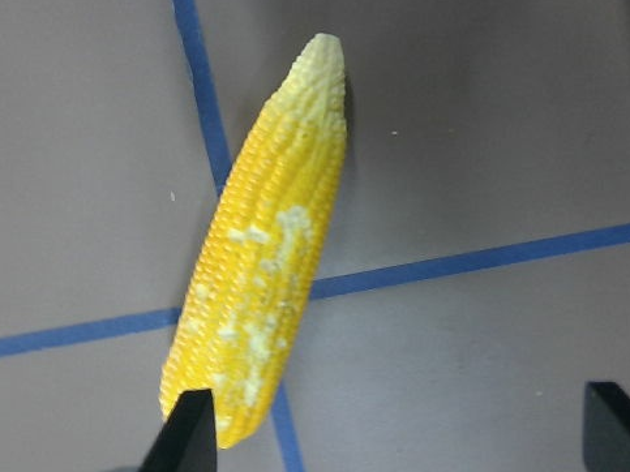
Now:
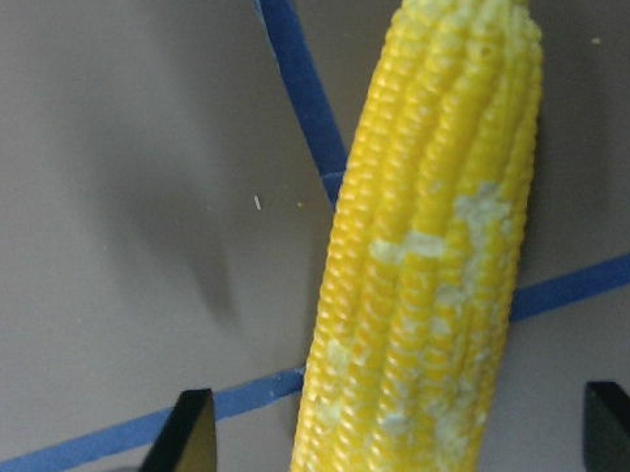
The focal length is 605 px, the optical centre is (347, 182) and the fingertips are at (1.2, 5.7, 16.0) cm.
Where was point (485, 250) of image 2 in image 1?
[292, 244]
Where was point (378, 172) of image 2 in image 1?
[239, 191]
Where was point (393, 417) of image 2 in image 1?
[225, 330]
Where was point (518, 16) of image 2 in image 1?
[330, 117]
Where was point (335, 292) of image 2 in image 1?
[206, 256]
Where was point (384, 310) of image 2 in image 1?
[230, 269]
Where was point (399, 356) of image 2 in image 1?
[234, 296]
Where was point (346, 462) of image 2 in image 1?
[197, 354]
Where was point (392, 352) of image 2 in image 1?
[230, 293]
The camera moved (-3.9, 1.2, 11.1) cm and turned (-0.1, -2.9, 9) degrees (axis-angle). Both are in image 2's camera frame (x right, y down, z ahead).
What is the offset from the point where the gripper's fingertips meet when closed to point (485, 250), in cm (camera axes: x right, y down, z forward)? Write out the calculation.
In image 1: (292, 244)
Lens distortion: small
Corrected for the turn = (292, 244) rotated by (0.1, 2.9, -9) degrees = (333, 248)
Shift in x = 333 − 485 = -152 px
Pixels from centre = 333 − 347 = -14 px
Depth = (focal length × move right − pixels from centre × move ahead) / shift = (605 × (-3.9) − (-14) × 11.1) / (-152) = (-2359.5 − (-155.4)) / (-152) = -2204.1 / (-152) = 14.5 cm
Right of the camera = (x − centre x) × depth / focal length = (485 − 347) × 14.5 / 605 = 3.3 cm
Down from the camera = (y − centre y) × depth / focal length = (250 − 182) × 14.5 / 605 = 1.6 cm
Offset = (right, down, depth) − fingertips = (3.3, 1.6, 14.5) − (1.2, 5.7, 16.0) = (2.1, -4.1, -1.5) cm
Would closing now pinch that exact spot? no
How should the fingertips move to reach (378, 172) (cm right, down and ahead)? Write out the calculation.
In image 1: (239, 191)
Lens distortion: small
Corrected for the turn = (239, 191) rotated by (0.1, 2.9, -9) degrees = (273, 204)
Shift in x = 273 − 378 = -105 px
Pixels from centre = 273 − 347 = -74 px
Depth = (focal length × move right − pixels from centre × move ahead) / shift = (605 × (-3.9) − (-74) × 11.1) / (-105) = (-2359.5 − (-821.4)) / (-105) = -1538.1 / (-105) = 14.6 cm
Right of the camera = (x − centre x) × depth / focal length = (378 − 347) × 14.6 / 605 = 0.7 cm
Down from the camera = (y − centre y) × depth / focal length = (172 − 182) × 14.6 / 605 = -0.2 cm
Offset = (right, down, depth) − fingertips = (0.7, -0.2, 14.6) − (1.2, 5.7, 16.0) = (-0.5, -5.9, -1.4) cm
Would closing now pinch that exact spot? no
